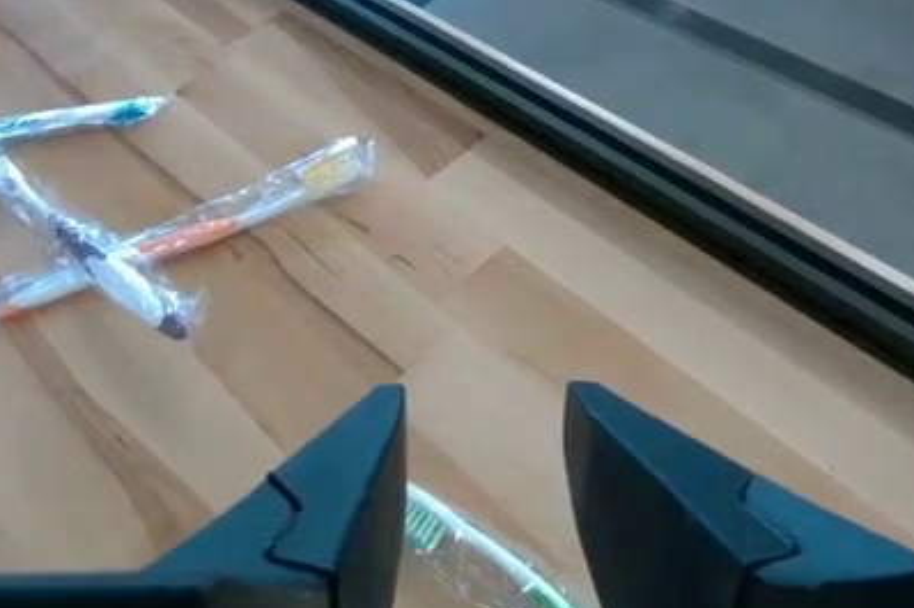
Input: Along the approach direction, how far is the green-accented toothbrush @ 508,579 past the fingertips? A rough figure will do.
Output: Something like 10 cm.
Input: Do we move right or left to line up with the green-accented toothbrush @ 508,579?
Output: right
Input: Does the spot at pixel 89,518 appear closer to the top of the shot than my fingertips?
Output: No.
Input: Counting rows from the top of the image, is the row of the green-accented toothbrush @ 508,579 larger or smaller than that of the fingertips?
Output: The row number is larger for the green-accented toothbrush @ 508,579.
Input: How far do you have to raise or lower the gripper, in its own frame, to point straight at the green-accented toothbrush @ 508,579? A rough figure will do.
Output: You'd move 12 cm down.
